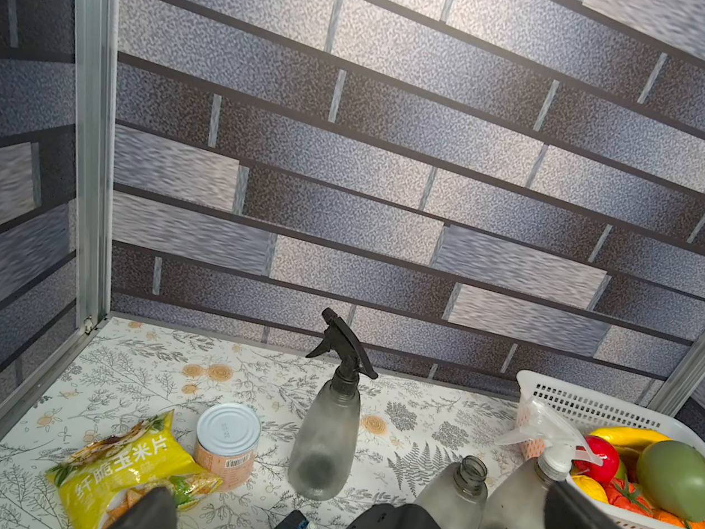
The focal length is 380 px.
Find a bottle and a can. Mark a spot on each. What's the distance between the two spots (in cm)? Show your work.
Bottle: pixel (324, 443), depth ≈ 44.1 cm
Can: pixel (227, 429), depth ≈ 44.7 cm
Offset across the image ≈ 11.6 cm
Depth offset = 44.7 − 44.1 = 0.6 cm
Straight-line distance = √(offset across the image² + depth offset²) = √(11.6² + 0.6²) = 11.6 cm
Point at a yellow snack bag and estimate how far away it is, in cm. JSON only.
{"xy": [104, 478], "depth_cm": 37.2}
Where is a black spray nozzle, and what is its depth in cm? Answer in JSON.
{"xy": [340, 338], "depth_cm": 43.0}
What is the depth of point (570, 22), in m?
0.562
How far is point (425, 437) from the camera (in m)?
0.628
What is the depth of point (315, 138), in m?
0.596
